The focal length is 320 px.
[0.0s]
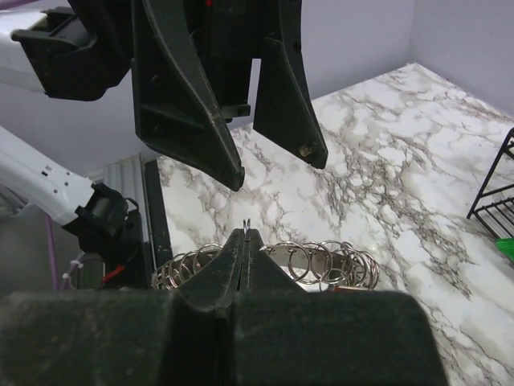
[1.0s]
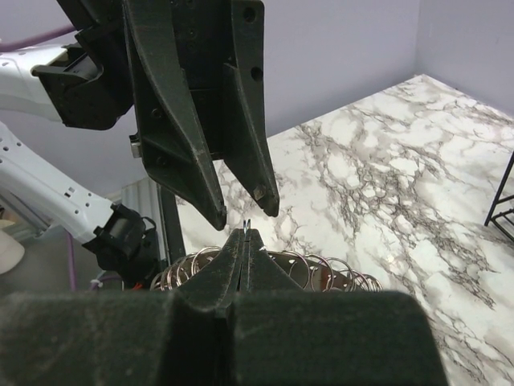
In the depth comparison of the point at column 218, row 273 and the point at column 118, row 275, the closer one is the point at column 218, row 273.
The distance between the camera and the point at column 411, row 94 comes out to 76.9 centimetres.
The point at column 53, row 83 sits 27.0 centimetres from the camera.
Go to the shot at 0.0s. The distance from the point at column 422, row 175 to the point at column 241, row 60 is 46.7 centimetres.
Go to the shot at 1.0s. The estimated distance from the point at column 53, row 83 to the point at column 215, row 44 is 17.5 centimetres.
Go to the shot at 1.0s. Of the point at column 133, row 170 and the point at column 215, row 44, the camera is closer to the point at column 215, row 44.
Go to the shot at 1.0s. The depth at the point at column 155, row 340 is 3.3 centimetres.
